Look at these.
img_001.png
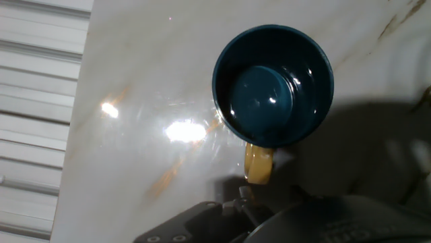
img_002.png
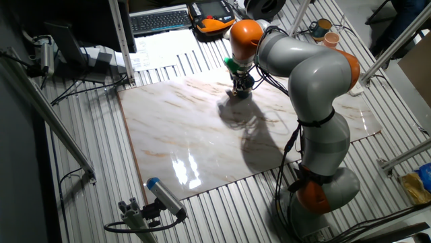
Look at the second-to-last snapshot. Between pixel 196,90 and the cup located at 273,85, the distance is 7.8 centimeters.
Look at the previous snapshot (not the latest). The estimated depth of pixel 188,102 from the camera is 30.7 centimeters.
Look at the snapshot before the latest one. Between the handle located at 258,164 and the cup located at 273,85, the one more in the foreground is the handle.
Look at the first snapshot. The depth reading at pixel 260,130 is 30.4 centimeters.
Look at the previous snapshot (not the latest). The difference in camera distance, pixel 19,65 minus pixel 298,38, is 10.0 centimeters.
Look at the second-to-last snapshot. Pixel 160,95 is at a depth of 30.8 centimeters.
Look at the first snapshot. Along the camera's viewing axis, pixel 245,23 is 31.0 centimeters out.
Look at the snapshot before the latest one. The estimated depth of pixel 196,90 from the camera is 30.8 centimeters.
